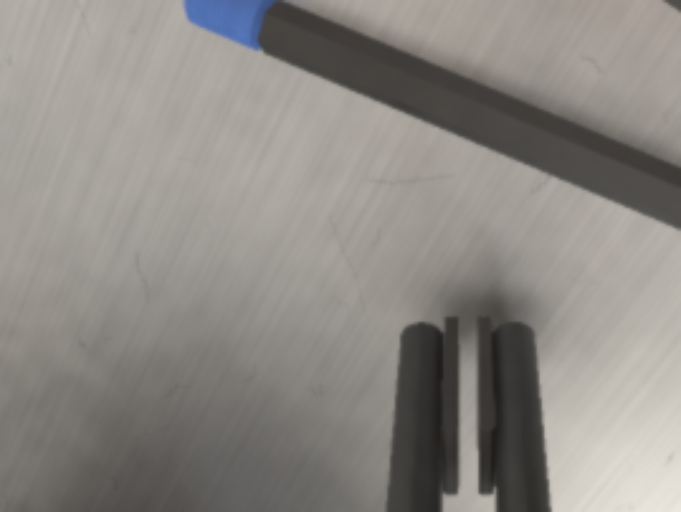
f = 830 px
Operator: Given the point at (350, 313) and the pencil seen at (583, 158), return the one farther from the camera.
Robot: point at (350, 313)
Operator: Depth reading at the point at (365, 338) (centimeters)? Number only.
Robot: 13.2
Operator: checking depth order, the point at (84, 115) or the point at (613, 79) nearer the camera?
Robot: point at (613, 79)
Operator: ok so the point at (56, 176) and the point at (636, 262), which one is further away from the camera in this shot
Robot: point at (56, 176)
